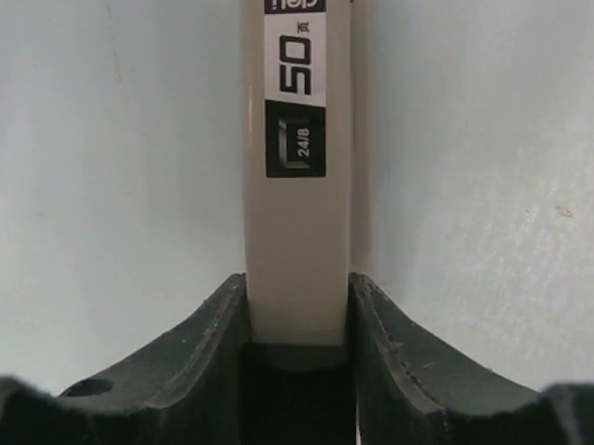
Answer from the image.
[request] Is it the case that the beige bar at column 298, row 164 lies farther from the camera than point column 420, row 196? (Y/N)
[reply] N
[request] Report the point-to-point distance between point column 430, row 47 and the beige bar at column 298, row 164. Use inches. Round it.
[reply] 2 inches
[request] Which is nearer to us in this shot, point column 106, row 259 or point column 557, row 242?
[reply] point column 557, row 242
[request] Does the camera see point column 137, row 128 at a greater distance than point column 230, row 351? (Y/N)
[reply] Y
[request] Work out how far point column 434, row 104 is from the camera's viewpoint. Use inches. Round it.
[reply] 6 inches
